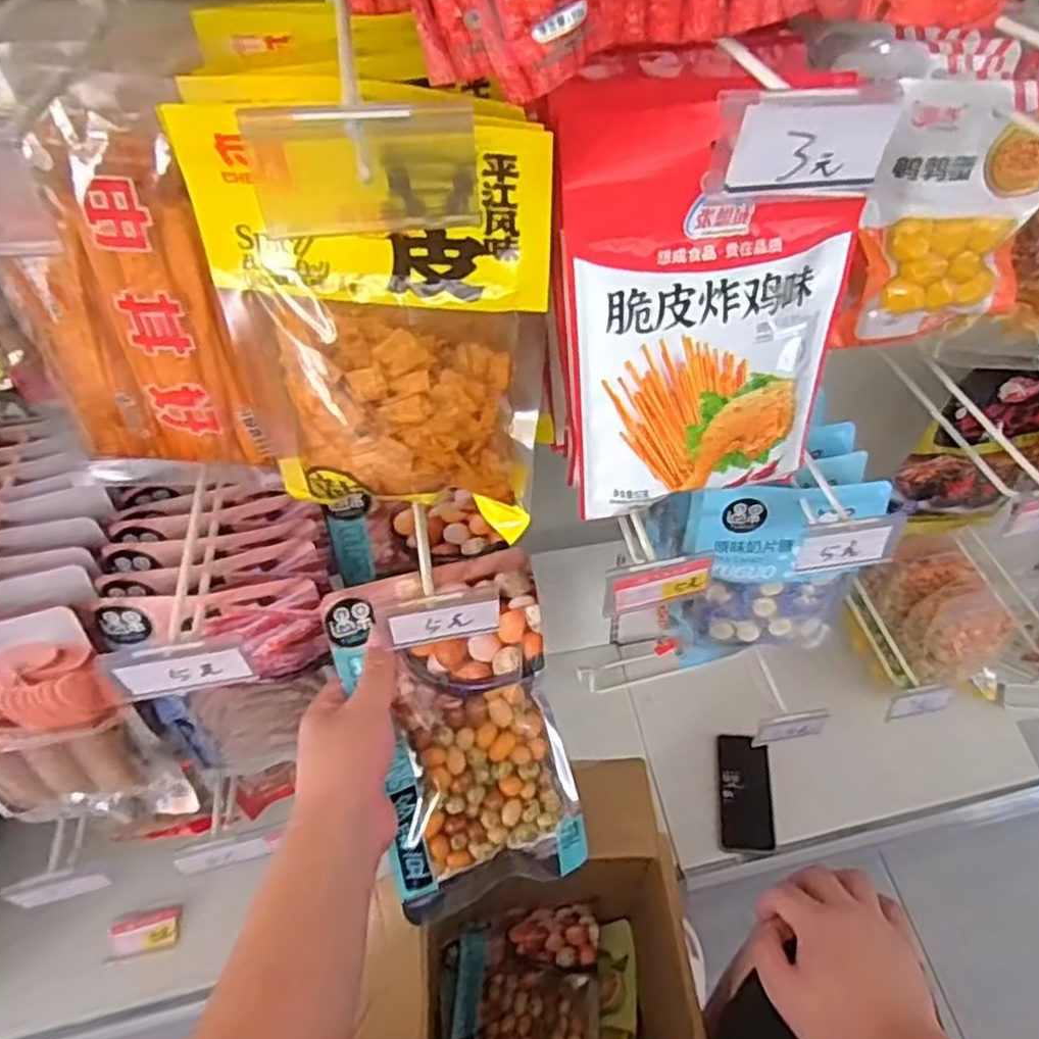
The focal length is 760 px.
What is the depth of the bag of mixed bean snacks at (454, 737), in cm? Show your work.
Edges: (390, 578), (475, 901)
Physical span across the view ≈ 24.9 cm
Apparent span = √((475 − 390)² + (901 − 578)²) = 334 px
Depth = focal length × physical span / apparent span = 760 × 24.9 / 334 = 56.7 cm
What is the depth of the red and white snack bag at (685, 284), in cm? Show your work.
Edges: (702, 49), (702, 489)
Physical span across the view ≈ 25.5 cm
Apparent span = 489 − 49 = 440 px
Depth = focal length × physical span / apparent span = 760 × 25.5 / 440 = 44.0 cm
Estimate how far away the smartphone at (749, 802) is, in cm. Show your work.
Edges: (743, 734), (747, 855)
Physical span across the view ≈ 16.8 cm
Apparent span = √((747 − 743)² + (855 − 734)²) = 121 px
Depth = focal length × physical span / apparent span = 760 × 16.8 / 121 = 105.5 cm
